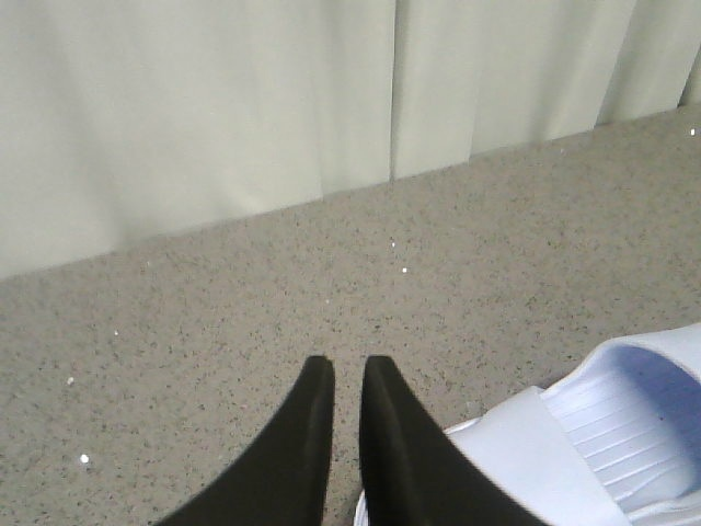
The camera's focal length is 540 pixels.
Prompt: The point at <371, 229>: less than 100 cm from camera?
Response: yes

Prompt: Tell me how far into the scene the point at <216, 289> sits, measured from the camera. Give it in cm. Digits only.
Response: 42.3

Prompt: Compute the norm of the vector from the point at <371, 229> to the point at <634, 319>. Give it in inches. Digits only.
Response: 8.7

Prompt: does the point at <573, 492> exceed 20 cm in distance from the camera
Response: yes

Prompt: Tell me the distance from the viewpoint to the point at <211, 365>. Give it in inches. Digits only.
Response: 14.7

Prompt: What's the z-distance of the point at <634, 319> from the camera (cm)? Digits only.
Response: 41.7

